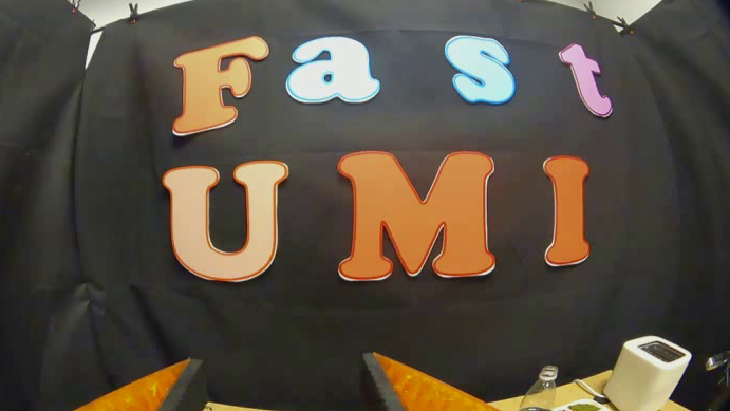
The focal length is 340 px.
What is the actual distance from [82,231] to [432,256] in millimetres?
819

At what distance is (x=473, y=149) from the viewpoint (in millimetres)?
676

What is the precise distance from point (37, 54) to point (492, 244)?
1206mm

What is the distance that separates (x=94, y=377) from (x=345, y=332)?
0.646 meters

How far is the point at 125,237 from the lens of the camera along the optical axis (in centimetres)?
65.7

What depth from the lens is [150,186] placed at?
663mm

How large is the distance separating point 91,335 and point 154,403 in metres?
0.801

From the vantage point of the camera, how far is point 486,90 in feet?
2.259

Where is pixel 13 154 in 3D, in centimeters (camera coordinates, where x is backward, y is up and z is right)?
(-41.1, 13.2, -72.5)

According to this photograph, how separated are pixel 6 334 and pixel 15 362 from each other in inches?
2.94

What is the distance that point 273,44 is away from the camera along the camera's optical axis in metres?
0.704

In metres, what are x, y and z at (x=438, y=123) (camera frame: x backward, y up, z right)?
(-0.679, 0.191, 0.162)

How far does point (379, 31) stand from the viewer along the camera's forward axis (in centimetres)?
71.0

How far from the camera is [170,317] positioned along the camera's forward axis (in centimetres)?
65.8

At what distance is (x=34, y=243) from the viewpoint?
1.501 feet

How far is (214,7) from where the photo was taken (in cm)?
72.5

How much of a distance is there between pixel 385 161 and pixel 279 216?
0.808ft

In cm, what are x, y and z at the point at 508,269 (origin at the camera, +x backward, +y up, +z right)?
(-67.5, -15.1, 31.9)
